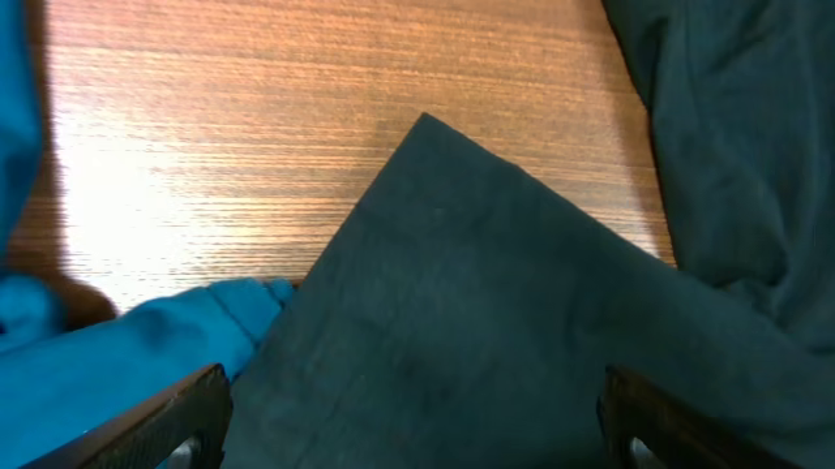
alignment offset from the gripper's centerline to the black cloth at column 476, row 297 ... Right by 3 cm and down by 5 cm
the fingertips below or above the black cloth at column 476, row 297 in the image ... Below
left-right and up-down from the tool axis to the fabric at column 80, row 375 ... Left by 11 cm and down by 3 cm
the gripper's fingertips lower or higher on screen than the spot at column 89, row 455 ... Higher
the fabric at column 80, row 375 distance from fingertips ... 12 cm
